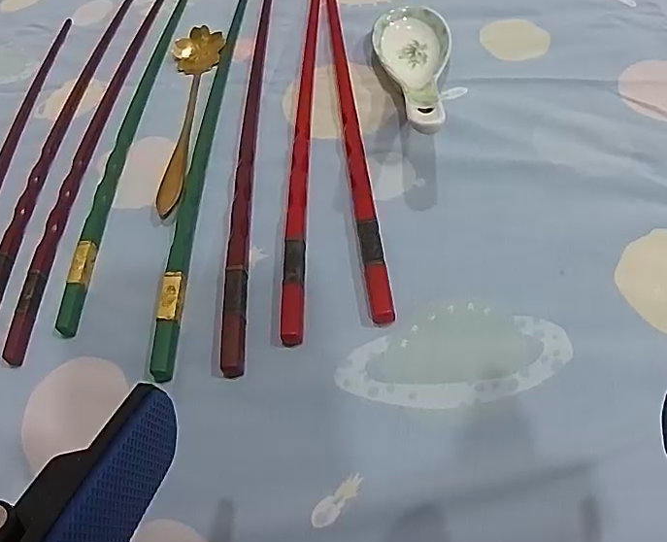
How far back is the white spoon at [413, 59] relative to pixel [505, 306], as seen by the camera?
Options: 11.6 cm | 7.0 cm
Answer: 7.0 cm
what depth is pixel [190, 49] at
Options: 6.9 cm | 28.8 cm | 14.1 cm | 3.4 cm
Answer: 28.8 cm
How far back from the lens is pixel [383, 64]?
Options: 26.0 cm | 13.0 cm
Answer: 26.0 cm
Estimate how far from the lens pixel [355, 464] is.
Options: 37.6 cm | 80.4 cm | 17.6 cm | 172.2 cm
Answer: 17.6 cm
Range to pixel [474, 520]?
Options: 34.7 cm | 74.8 cm | 16.1 cm
Answer: 16.1 cm
At what distance from the camera does pixel [147, 101] appear?
Options: 28.0 cm | 54.0 cm
Answer: 28.0 cm
